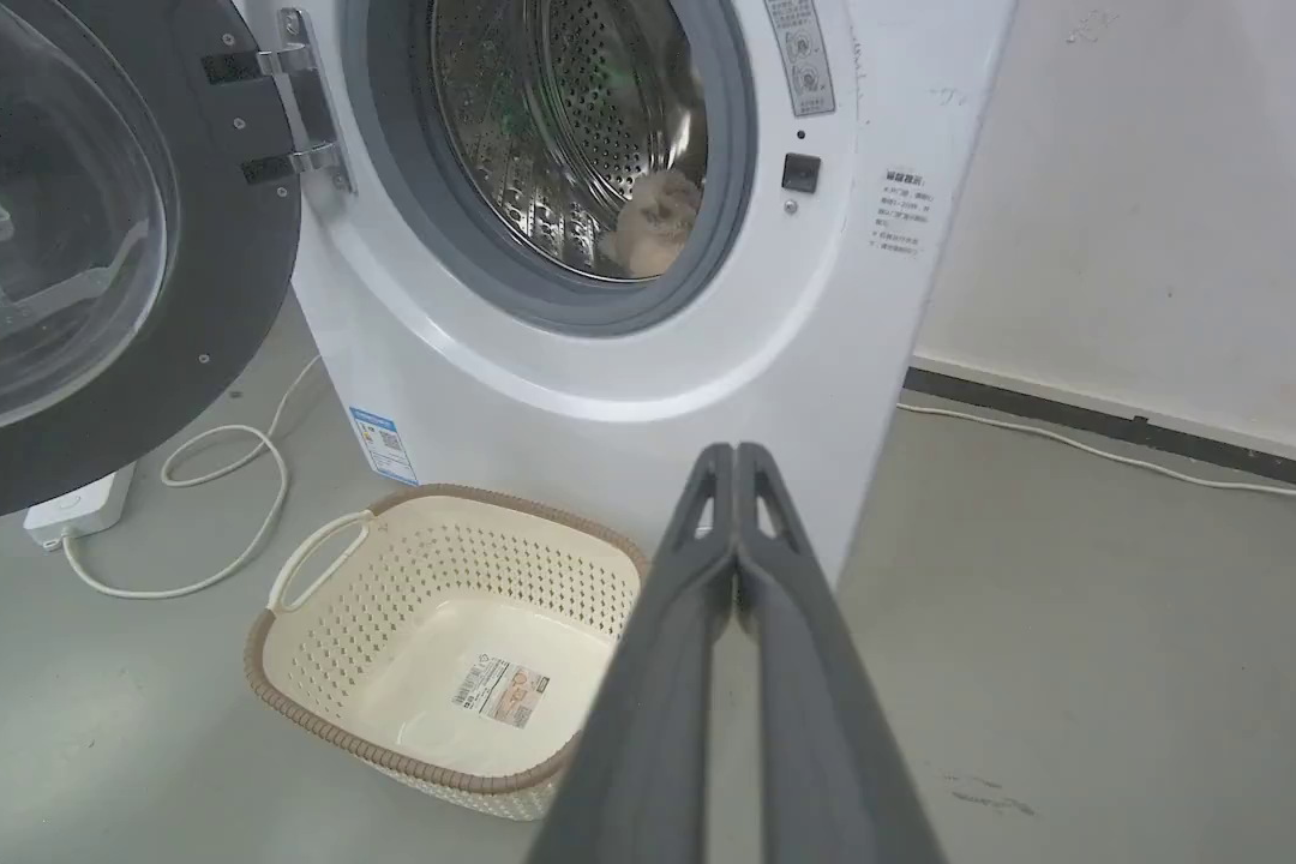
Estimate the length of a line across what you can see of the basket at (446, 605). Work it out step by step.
True span ≈ 25.5 cm
Edge pixels: (379, 769), (493, 493)
Span in the image = √((493 − 379)² + (769 − 493)²) = 299 px
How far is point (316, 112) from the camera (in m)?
0.467
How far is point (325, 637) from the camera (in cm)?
52.5
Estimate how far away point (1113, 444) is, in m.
0.925
